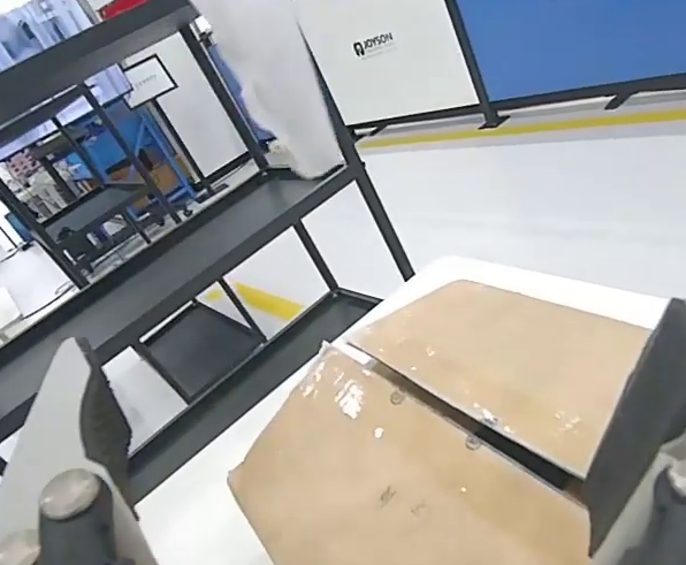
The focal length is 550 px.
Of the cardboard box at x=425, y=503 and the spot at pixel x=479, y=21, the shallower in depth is the cardboard box at x=425, y=503.
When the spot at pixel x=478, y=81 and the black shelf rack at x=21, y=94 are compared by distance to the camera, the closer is the black shelf rack at x=21, y=94.
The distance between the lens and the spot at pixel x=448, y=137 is 2.925 m.
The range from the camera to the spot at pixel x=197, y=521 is 0.611 m.
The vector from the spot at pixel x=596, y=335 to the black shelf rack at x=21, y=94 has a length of 0.674 m.
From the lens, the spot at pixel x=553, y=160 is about 2.150 m away.
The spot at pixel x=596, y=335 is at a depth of 0.328 m.
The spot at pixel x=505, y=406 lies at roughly 0.305 m from the camera.
